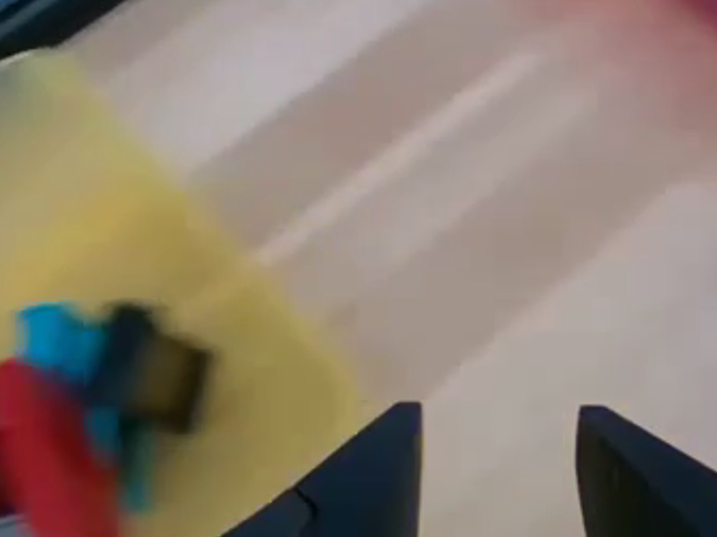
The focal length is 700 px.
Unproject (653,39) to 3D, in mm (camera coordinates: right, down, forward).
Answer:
(136, -105, 312)

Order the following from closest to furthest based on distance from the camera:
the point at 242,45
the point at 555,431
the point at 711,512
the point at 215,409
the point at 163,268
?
the point at 711,512, the point at 555,431, the point at 215,409, the point at 163,268, the point at 242,45

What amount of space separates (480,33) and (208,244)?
0.515ft

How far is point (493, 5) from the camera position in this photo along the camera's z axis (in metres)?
0.329

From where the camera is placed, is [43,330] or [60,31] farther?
[60,31]

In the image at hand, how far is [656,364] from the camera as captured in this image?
260 mm

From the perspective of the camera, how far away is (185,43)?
34.2cm

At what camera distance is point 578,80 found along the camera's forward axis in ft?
1.014

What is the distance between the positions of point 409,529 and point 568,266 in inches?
8.18

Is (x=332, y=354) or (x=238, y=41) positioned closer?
(x=332, y=354)

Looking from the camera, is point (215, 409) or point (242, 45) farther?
point (242, 45)

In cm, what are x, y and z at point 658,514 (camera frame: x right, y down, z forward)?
(3.2, 2.6, 7.0)

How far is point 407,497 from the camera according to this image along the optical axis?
0.086 metres

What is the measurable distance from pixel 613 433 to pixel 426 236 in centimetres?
20.7

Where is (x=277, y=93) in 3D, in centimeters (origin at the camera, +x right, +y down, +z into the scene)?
(-3.6, -7.9, 32.6)

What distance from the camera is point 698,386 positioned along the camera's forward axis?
0.837 ft

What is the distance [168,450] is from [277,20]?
0.203 m

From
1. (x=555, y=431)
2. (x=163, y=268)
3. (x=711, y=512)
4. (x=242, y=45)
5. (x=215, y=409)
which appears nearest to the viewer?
(x=711, y=512)

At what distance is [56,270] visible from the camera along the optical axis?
30.9cm

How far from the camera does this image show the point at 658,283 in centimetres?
27.2

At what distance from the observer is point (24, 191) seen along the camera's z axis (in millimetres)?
316

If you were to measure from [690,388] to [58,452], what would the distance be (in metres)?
0.223

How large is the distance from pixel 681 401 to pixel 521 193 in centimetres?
10.7
